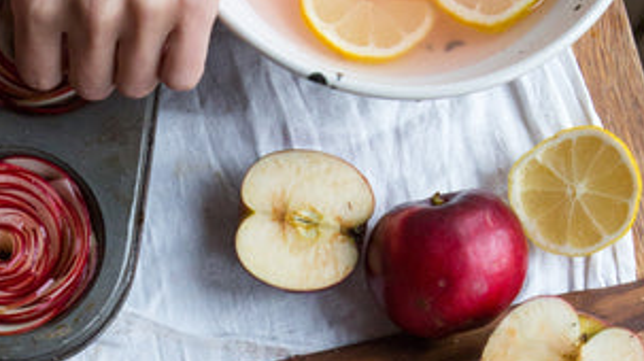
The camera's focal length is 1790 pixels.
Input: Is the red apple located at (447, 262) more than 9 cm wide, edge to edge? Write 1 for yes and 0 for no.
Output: 0
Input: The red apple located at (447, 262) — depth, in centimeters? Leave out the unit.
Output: 69.4
